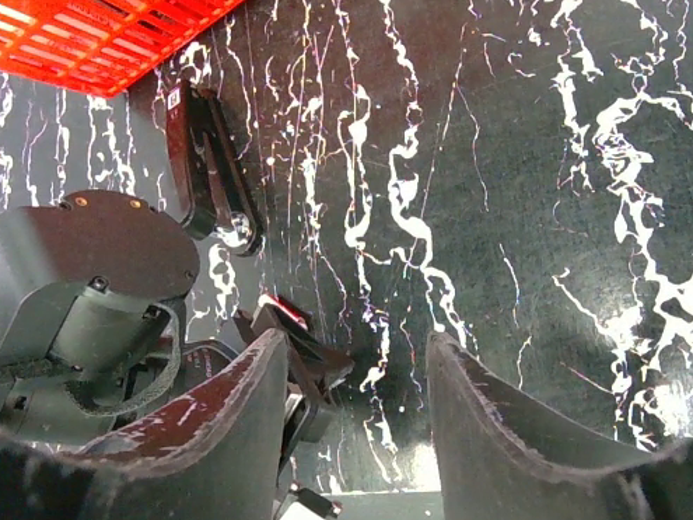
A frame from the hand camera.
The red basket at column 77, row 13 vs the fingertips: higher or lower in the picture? higher
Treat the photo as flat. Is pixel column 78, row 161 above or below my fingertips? above
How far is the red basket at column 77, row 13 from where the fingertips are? 15.8 inches
